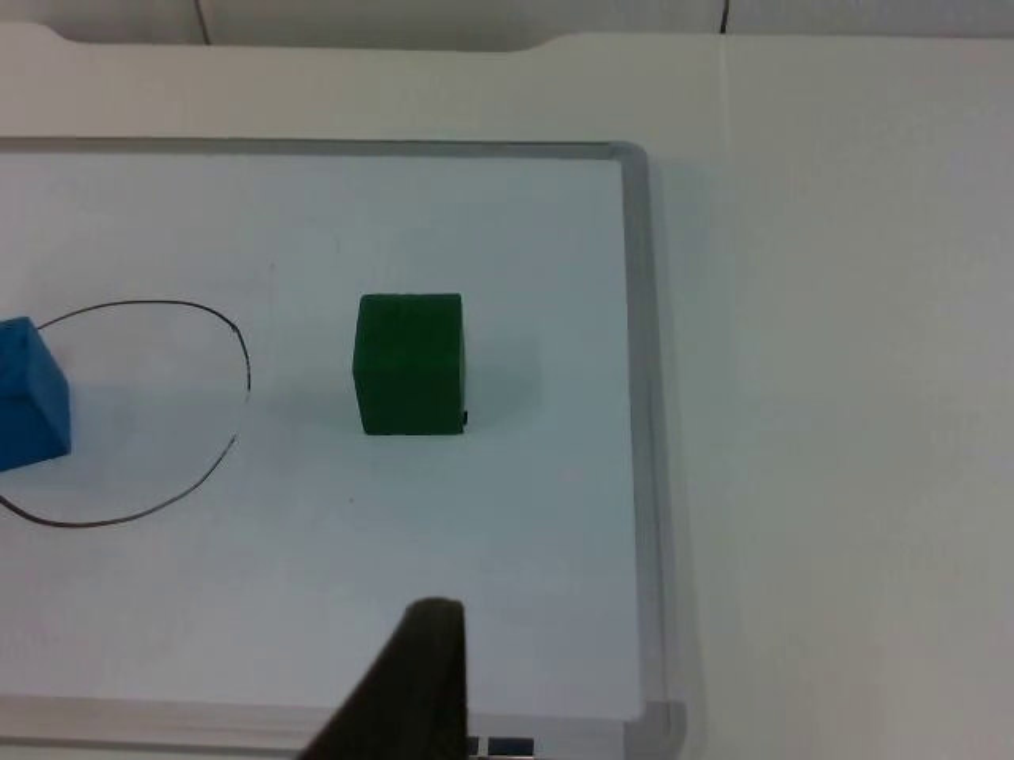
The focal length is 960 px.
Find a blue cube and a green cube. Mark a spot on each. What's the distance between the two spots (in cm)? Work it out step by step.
Blue cube: pixel (29, 398), depth ≈ 43.0 cm
Green cube: pixel (409, 361), depth ≈ 43.1 cm
Gap in the image plane ≈ 16.8 cm
Depth gap = 43.1 - 43.0 = 0.1 cm
Total distance = √(gap in the image plane² + depth gap²) = √(16.8² + 0.1²) = 16.8 cm
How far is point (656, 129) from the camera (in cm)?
62.5
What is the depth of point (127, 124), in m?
0.65
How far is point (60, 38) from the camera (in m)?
0.73
